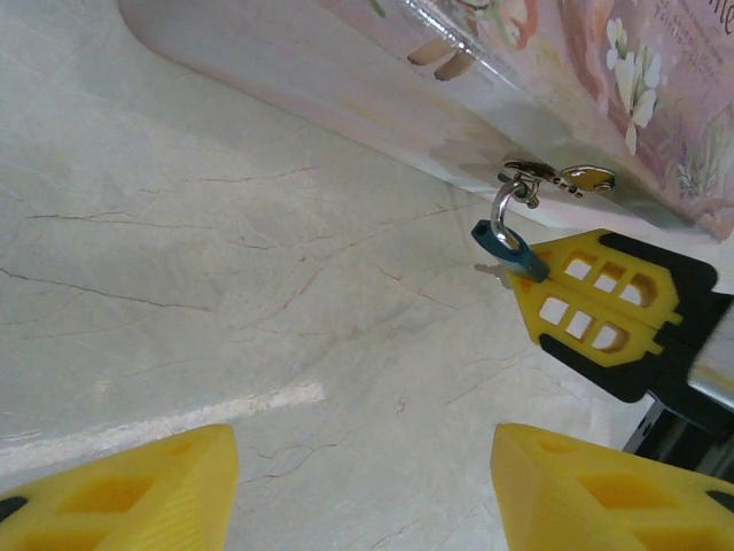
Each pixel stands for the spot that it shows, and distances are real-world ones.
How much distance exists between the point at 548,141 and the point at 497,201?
1.60 inches

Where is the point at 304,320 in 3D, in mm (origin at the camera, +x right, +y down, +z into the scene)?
(-21, 17, 172)

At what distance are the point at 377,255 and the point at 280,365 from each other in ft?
0.196

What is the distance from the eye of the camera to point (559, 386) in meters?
0.303

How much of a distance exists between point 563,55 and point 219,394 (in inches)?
5.59

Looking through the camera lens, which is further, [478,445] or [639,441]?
[478,445]

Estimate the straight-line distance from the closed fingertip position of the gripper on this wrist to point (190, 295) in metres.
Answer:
0.081

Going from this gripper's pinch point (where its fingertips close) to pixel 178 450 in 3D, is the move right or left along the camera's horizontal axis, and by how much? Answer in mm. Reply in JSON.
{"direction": "left", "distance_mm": 33}

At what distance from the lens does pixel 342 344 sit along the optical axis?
18.5 centimetres

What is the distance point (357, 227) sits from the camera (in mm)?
180

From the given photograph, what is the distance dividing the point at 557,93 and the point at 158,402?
0.143 metres

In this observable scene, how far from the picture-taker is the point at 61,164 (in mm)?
118

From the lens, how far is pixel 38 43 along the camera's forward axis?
11.1 centimetres

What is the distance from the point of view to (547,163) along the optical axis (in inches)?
5.07

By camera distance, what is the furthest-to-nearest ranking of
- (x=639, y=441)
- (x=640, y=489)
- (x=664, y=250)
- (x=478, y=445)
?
1. (x=478, y=445)
2. (x=639, y=441)
3. (x=664, y=250)
4. (x=640, y=489)

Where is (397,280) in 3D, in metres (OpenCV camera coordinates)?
(0.016, 0.002, 0.198)

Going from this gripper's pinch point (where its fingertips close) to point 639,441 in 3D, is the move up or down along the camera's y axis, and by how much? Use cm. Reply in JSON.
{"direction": "down", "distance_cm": 3.0}

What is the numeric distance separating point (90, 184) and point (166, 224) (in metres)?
0.023

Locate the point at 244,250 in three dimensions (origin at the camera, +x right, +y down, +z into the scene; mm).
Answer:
(-39, -9, 153)

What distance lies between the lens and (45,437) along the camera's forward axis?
12.5 centimetres

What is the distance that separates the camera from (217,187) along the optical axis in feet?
0.472

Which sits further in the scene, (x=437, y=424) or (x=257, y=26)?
(x=437, y=424)

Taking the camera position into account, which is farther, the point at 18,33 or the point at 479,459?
the point at 479,459

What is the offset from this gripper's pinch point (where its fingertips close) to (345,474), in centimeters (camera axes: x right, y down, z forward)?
(-0.7, 5.2, 10.4)

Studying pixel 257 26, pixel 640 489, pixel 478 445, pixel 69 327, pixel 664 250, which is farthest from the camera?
pixel 478 445

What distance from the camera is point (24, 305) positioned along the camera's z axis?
118mm

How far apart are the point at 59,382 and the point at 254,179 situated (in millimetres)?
83
